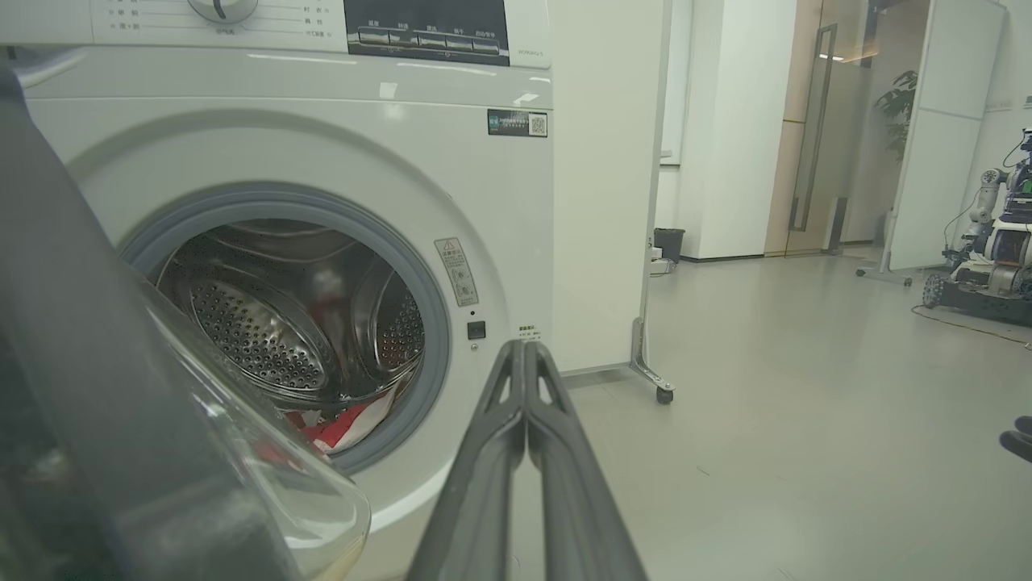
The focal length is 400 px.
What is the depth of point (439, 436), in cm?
46.5
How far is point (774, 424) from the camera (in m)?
1.081
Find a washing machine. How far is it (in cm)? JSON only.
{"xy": [280, 134], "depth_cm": 30.4}
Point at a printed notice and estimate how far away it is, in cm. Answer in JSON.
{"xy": [449, 248], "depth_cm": 40.6}
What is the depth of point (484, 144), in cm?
35.6
